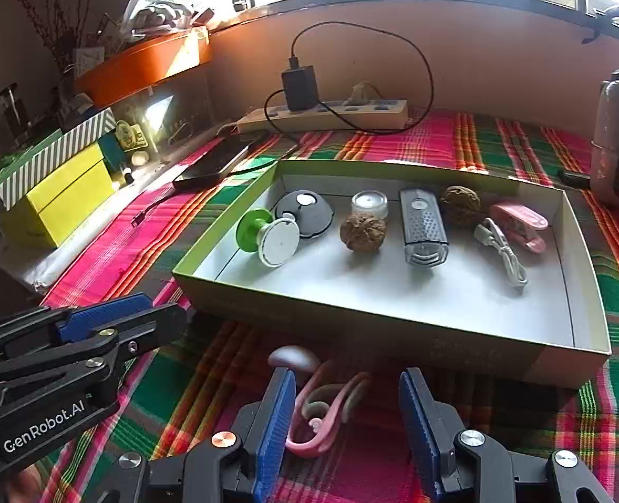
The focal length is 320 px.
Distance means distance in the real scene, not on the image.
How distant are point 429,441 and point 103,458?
0.599 ft

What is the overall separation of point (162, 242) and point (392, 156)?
0.252 m

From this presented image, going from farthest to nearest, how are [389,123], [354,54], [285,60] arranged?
[285,60] → [354,54] → [389,123]

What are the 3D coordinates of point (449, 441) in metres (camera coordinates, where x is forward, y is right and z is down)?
(0.065, 0.035, 0.047)

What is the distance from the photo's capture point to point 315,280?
0.206 m

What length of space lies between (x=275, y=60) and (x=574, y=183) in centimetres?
51.3

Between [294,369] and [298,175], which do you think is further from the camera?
[298,175]

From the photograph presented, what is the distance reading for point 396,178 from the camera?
0.803ft

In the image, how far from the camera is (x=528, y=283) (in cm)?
17.0

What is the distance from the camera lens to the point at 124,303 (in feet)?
0.516

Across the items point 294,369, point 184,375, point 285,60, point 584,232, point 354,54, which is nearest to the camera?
point 294,369

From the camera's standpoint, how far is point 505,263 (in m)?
0.176

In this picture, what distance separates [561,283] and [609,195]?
0.154 m

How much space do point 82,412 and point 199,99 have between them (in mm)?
623

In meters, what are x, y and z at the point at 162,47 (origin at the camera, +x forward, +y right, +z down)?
(0.409, -0.245, -0.338)

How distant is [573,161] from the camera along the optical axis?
29.9 centimetres

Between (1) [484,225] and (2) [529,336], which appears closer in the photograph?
(2) [529,336]

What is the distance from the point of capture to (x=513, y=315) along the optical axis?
0.156 m

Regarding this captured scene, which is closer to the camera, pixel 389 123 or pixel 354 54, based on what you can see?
pixel 389 123

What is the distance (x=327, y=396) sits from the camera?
132 mm

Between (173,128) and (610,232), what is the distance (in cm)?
64.6

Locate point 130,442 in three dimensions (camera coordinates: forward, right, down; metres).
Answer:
(0.140, -0.107, 0.103)

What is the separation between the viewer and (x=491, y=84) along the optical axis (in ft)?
1.317
